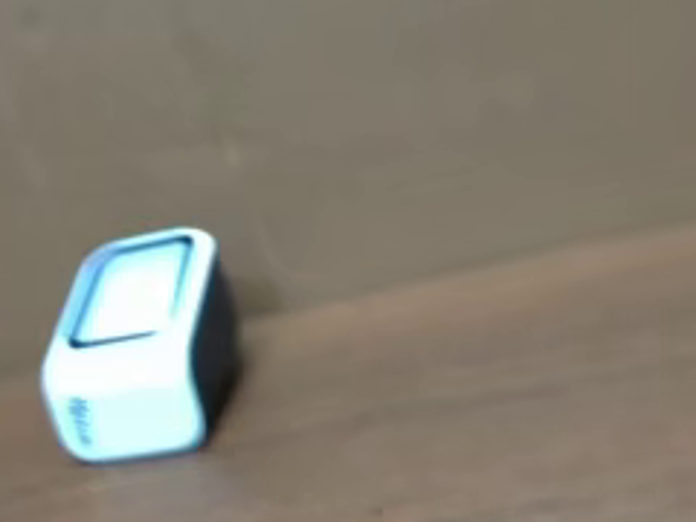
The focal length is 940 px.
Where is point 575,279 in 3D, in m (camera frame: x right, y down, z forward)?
(0.142, 0.012, 0.581)

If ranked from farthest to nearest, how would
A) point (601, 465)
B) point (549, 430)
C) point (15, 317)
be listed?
point (15, 317), point (549, 430), point (601, 465)

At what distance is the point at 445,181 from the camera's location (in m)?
0.628

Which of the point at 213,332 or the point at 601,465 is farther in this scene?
the point at 213,332

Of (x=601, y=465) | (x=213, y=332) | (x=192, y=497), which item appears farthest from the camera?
(x=213, y=332)

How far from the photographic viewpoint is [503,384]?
0.496 meters

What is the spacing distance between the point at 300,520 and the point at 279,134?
0.282m

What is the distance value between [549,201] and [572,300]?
91mm

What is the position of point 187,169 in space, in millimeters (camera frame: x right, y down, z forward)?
(-109, -63, 649)

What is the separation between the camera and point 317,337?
614mm

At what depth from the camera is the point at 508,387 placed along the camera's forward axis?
0.492 metres

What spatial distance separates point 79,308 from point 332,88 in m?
0.211

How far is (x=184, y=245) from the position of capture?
57.9 cm

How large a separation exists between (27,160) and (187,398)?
0.808 feet

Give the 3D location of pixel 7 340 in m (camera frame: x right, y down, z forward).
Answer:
(-0.258, 0.061, 0.720)

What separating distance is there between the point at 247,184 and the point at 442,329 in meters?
0.174

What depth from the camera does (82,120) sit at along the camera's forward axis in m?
0.646

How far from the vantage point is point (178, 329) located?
1.724ft

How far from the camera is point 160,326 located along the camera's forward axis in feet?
1.741

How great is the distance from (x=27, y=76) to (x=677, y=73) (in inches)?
16.73

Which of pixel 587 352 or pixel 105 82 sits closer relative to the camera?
pixel 587 352

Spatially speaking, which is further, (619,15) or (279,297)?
(279,297)

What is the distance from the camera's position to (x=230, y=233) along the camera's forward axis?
663mm
